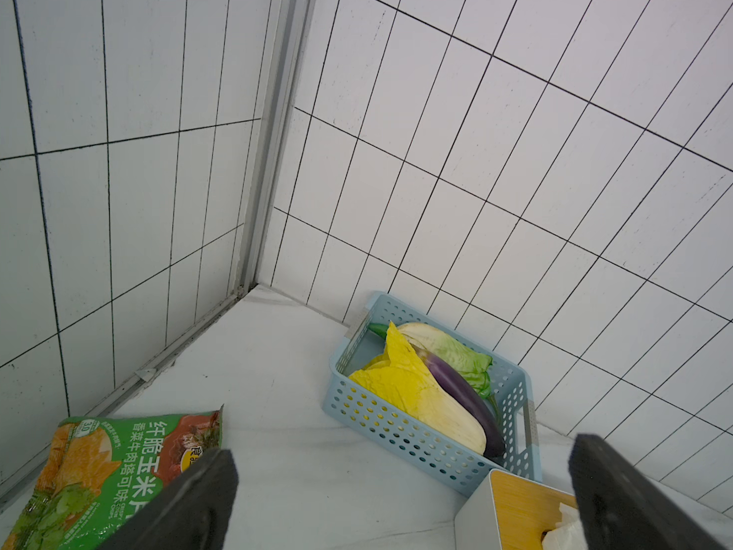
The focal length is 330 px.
What left-right shift would put the TCP in line with the green snack bag at column 106, row 476 in inches?
left 9.6
How much do I need to move up or down, in my own frame, to center the gripper on the green snack bag at column 106, row 476 in inches?
down 7.7
How far must I push the gripper forward so the fingertips line up with the green snack bag at column 106, row 476 in inches? Just the number.
4.8
